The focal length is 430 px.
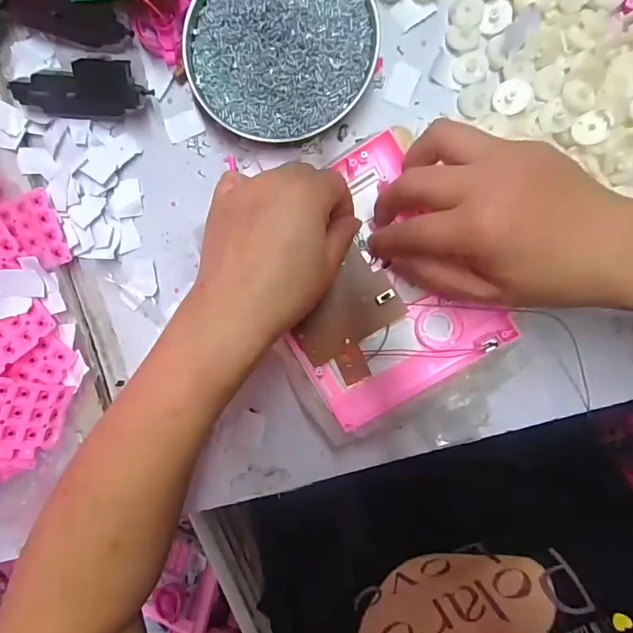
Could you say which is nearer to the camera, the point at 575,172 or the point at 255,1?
the point at 575,172

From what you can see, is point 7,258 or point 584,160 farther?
point 584,160

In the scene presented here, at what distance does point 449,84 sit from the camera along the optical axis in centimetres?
33.0

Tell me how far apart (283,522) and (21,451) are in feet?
0.83

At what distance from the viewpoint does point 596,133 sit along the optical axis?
12.60 inches

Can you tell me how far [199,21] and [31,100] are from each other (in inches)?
5.53

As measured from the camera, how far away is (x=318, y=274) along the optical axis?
0.763ft

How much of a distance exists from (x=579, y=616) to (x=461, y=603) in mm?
52

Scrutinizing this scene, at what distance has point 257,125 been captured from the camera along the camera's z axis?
314 mm

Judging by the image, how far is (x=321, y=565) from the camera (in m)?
0.41

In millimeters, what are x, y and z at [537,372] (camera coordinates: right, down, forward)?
(162, 42, 345)

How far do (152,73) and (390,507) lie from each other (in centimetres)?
43.1

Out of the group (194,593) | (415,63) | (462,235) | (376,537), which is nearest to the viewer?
(462,235)

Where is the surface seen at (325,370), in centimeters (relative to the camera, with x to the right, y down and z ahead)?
(0.4, 3.9, 31.0)

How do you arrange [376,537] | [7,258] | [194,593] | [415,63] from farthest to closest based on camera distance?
1. [194,593]
2. [376,537]
3. [415,63]
4. [7,258]

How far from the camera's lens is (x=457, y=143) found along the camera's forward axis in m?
0.23

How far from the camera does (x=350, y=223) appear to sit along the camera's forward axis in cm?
27.6

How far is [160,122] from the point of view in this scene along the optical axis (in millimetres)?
322

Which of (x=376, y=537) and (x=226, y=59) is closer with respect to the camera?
(x=226, y=59)

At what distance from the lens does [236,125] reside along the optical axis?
12.16 inches

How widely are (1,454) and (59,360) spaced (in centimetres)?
7.5

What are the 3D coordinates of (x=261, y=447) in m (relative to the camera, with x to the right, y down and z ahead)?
(-0.048, 0.107, 0.346)

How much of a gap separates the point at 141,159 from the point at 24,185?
0.09 metres
